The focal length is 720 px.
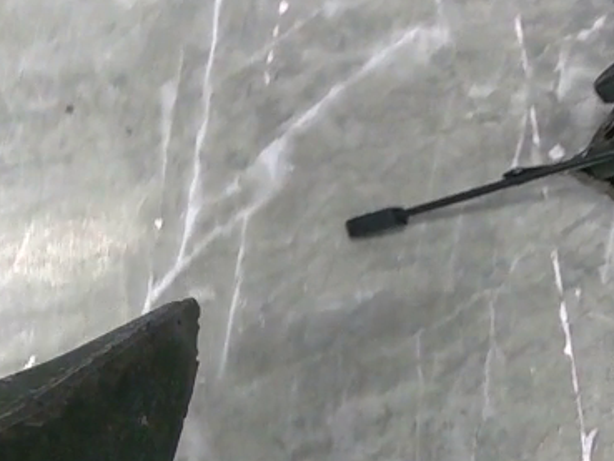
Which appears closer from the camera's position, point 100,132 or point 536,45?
point 100,132

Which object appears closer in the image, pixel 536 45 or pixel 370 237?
pixel 370 237

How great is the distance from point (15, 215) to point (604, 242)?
0.754ft

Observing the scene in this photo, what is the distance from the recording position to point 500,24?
0.300 meters

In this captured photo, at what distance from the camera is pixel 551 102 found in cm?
30.1

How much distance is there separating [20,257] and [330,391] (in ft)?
0.383

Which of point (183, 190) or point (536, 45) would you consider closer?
point (183, 190)

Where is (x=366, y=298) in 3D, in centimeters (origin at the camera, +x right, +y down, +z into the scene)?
(2.4, 2.6, 27.9)

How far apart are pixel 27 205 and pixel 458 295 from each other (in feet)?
0.524

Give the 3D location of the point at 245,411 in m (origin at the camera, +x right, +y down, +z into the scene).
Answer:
(-0.021, 0.066, 0.268)

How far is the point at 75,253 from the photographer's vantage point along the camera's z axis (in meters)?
0.264

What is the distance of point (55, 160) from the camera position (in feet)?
0.874

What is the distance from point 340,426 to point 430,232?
8.3 cm

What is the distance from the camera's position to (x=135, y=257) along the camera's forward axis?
267mm

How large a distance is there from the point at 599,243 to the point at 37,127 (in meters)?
0.225

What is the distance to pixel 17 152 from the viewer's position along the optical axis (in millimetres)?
264

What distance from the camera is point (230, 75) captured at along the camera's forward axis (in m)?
0.279

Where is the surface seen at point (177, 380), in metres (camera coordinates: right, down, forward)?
(-0.024, 0.028, 0.143)

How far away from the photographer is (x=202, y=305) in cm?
26.9

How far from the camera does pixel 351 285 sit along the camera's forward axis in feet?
0.915

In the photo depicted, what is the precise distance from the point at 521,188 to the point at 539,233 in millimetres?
21
